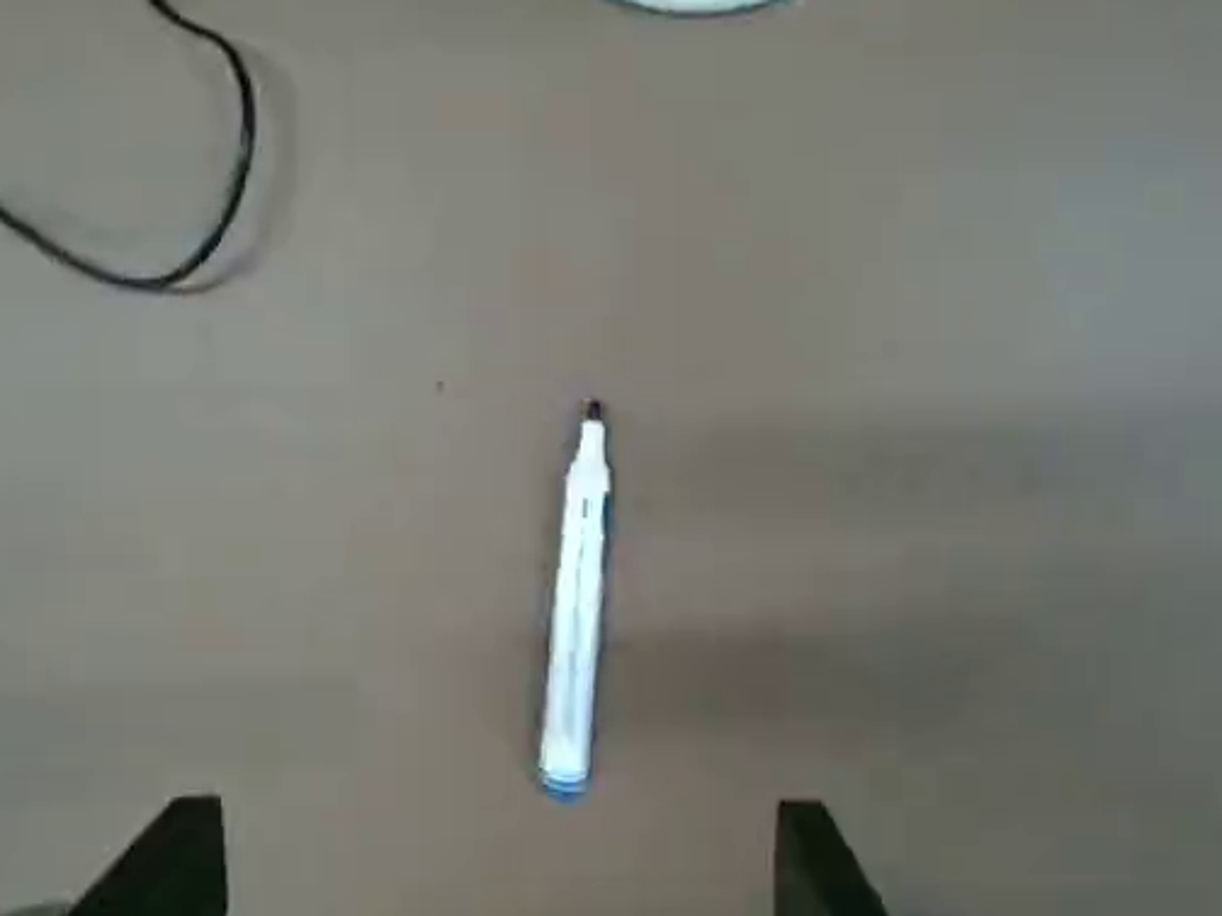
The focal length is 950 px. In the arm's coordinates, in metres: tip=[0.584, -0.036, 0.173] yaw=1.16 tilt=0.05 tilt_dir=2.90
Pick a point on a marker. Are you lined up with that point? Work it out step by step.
Marker: pixel (572, 598)
Where the gripper would land: (544, 613)
Error right in the image ≈ 0.010 m
Error up in the image ≈ 0.005 m
Image right, in the arm's axes = (cos(yaw), sin(yaw)) = (cos(1.16), sin(1.16)) = (0.399, 0.917)
Image up, in the arm's axes = (-sin(yaw), cos(yaw)) = (-0.917, 0.399)
Move = error right * image right + error up * image up = 0.010 * (0.399, 0.917) + 0.005 * (-0.917, 0.399) = (-0.001, 0.011) m
New position = tip + move = (0.584, -0.036) + (-0.001, 0.011) = (0.583, -0.025) m
Length of the move = sqrt((-0.001)^2 + 0.011^2) = 0.011 m
Lined up (within 0.02 m)? 0.011 < 0.02, so yes
